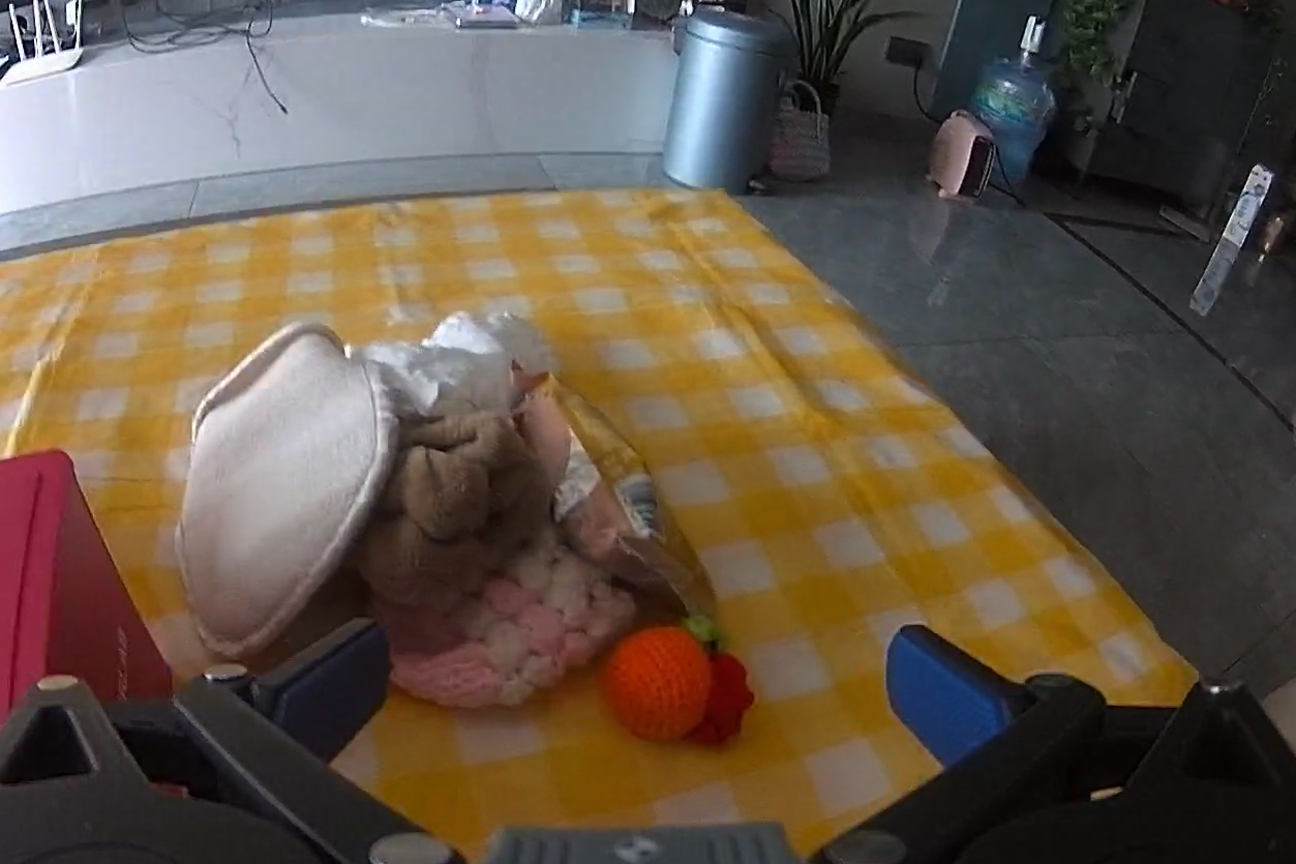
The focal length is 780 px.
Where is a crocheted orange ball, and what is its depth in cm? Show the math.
Pixel: (655, 679)
Edges: (656, 626), (656, 740)
Size in the image = 740 - 626 = 114 px
Real size ≈ 4.2 cm
Distance = focal length · real size / size in the image = 780 · 4.2 / 114 = 28.7 cm
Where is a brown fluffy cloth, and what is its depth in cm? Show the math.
Pixel: (465, 497)
Edges: (423, 605), (496, 414)
Size in the image = √((496 - 423)² + (605 - 414)²) = 204 px
Real size ≈ 7.0 cm
Distance = focal length · real size / size in the image = 780 · 7.0 / 204 = 26.8 cm
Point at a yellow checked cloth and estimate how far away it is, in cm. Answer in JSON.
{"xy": [839, 506], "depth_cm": 38.8}
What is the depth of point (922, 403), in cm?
47.2
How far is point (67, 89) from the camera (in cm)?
115.1
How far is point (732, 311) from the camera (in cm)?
50.7
